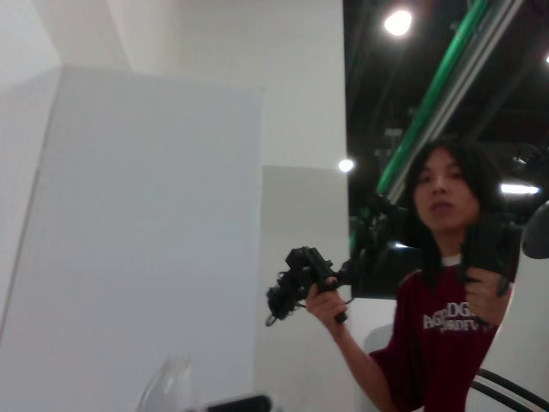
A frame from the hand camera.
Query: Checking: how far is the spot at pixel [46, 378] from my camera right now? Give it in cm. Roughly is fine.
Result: About 80 cm.
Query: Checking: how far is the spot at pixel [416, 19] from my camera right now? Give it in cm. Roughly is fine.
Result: About 404 cm.
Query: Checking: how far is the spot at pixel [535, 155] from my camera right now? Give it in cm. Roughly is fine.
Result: About 113 cm.
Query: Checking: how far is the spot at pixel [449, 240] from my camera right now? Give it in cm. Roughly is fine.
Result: About 112 cm.
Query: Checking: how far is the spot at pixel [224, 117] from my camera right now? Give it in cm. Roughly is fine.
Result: About 105 cm.
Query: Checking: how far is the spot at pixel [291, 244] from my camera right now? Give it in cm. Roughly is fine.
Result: About 206 cm.
